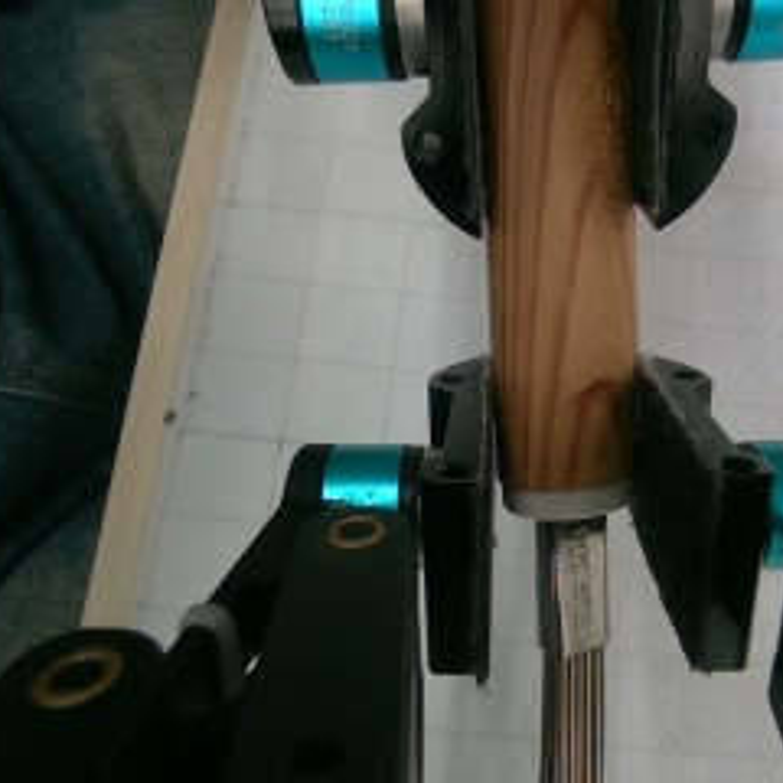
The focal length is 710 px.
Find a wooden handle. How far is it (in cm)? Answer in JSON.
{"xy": [562, 282], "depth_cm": 8.2}
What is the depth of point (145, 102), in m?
0.278
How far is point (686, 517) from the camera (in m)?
0.075
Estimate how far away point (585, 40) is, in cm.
7.9
